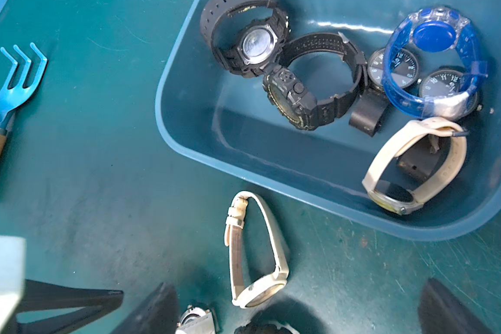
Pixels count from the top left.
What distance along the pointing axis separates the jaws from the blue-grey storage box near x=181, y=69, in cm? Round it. Looks like 18 centimeters.
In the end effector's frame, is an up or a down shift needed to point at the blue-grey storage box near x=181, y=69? It's up.
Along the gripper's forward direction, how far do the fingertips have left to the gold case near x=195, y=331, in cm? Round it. Approx. 7 centimeters.
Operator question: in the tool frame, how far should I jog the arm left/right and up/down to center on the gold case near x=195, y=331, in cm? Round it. It's 7 centimeters left and 12 centimeters down.
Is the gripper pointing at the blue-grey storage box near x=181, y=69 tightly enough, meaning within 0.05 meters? no
